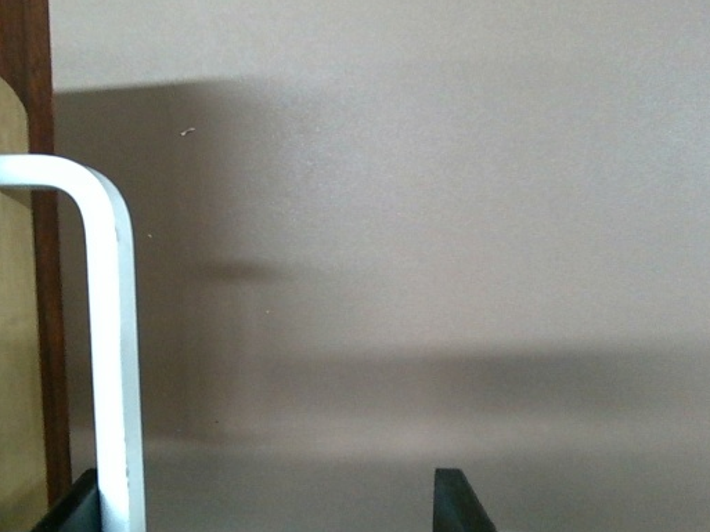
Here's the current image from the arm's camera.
Prompt: What is the current distance between the fingertips and the handle seen at (121, 358)? Answer in a sentence.
Response: The gap between the jaw tips and the handle seen at (121, 358) is about 0.067 meters.

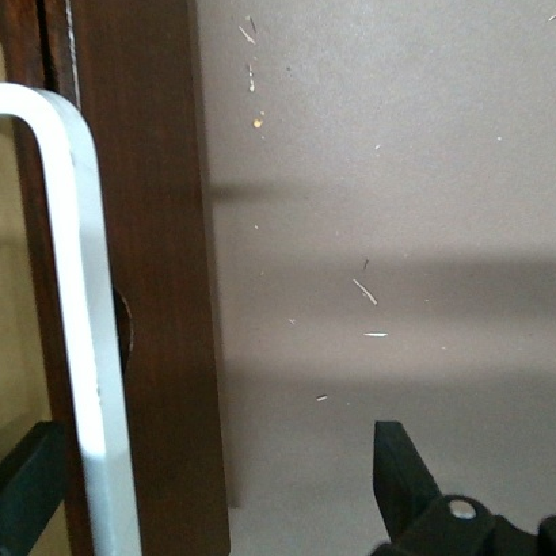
Prompt: What is the current distance between the fingertips and the white handle seen at (79, 312)? Answer in a sentence.
Response: The gap between the jaw tips and the white handle seen at (79, 312) is about 0.065 meters.

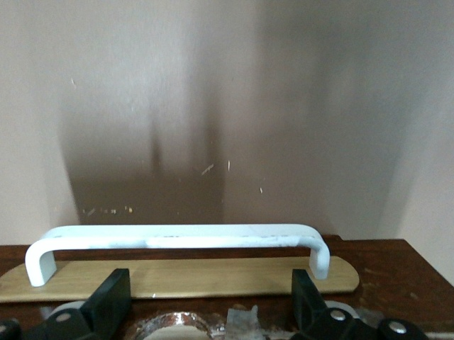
Prompt: What is the current distance between the fingertips and the white handle seen at (176, 238)? Answer in a sentence.
Response: The gap between the jaw tips and the white handle seen at (176, 238) is about 0.032 meters.

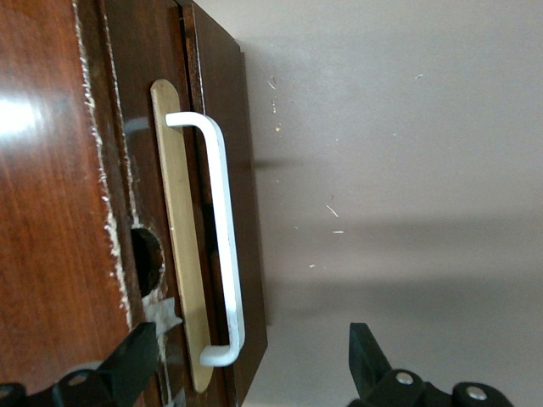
Prompt: What is the current distance between the fingertips and the white loop handle seen at (222, 236)? Answer in a sentence.
Response: The gap between the jaw tips and the white loop handle seen at (222, 236) is about 0.060 meters.

